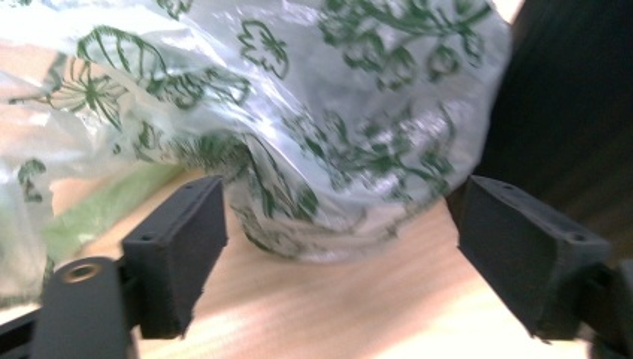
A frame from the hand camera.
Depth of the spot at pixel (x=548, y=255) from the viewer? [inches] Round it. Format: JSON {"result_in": 3}
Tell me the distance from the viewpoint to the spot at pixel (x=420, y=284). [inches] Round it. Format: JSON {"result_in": 7}
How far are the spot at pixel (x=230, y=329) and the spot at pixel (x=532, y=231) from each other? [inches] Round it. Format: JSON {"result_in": 6}
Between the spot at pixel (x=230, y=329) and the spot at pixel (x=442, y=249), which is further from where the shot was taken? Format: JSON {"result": "spot at pixel (x=442, y=249)"}
